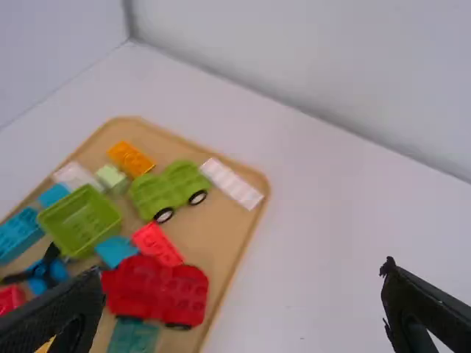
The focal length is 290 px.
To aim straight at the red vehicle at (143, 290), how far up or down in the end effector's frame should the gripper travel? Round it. Down by 15 centimeters
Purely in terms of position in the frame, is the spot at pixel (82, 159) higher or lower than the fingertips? Higher
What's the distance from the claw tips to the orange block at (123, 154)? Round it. 34 centimeters
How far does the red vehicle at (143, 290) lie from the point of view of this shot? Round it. 28 centimeters
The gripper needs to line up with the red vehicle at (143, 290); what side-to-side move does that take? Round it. Left by 10 centimeters
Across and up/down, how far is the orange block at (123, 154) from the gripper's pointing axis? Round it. Left by 16 centimeters; down by 7 centimeters
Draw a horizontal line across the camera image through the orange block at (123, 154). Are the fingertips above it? No
